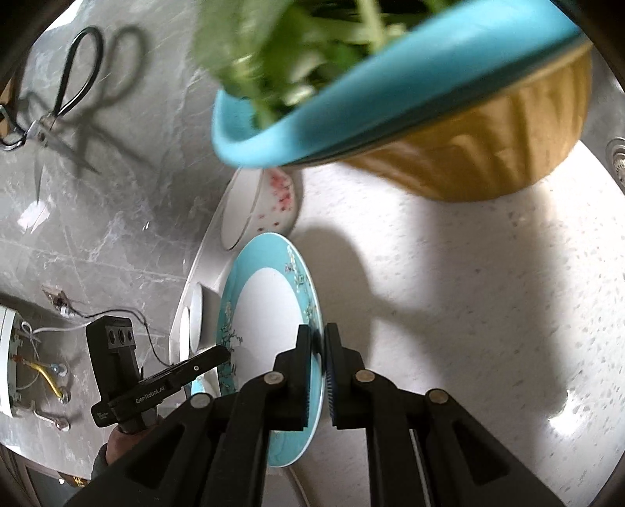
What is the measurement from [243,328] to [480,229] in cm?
21.0

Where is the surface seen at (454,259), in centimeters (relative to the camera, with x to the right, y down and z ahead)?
(8.0, -0.7, 12.0)

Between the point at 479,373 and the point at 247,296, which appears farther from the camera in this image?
the point at 247,296

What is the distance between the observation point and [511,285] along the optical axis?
0.090m

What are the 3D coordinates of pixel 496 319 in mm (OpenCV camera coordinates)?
(93, 25, 94)

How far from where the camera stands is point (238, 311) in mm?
229

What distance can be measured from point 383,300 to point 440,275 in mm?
43

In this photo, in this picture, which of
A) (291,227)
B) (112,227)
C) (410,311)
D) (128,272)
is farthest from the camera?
(128,272)

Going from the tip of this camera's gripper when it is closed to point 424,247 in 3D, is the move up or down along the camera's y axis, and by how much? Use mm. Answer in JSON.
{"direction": "up", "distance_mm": 51}

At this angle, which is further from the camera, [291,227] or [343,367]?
[291,227]

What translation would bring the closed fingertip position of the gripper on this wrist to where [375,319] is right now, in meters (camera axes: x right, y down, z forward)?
(0.041, -0.003, 0.027)

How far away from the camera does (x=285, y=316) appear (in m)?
0.167

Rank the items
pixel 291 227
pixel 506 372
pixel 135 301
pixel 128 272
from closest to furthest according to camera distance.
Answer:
pixel 506 372, pixel 291 227, pixel 128 272, pixel 135 301

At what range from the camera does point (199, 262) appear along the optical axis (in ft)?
1.433

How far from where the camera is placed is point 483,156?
0.069m

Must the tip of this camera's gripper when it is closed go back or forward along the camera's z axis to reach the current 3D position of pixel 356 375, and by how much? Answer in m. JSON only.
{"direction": "back", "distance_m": 0.052}

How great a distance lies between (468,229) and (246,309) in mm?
193

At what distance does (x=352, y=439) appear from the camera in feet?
0.476

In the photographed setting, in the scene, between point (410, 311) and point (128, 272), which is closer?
point (410, 311)

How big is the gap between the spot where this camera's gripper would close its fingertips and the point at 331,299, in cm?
6.8

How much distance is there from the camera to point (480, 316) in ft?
0.335

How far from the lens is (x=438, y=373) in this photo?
113mm

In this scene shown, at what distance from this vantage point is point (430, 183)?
0.104 metres

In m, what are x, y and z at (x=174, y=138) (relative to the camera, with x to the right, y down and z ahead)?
(-0.177, -0.167, 0.231)

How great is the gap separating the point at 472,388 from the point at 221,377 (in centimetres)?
23.6

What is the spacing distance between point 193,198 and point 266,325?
251 millimetres

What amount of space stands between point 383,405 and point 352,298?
0.385 feet
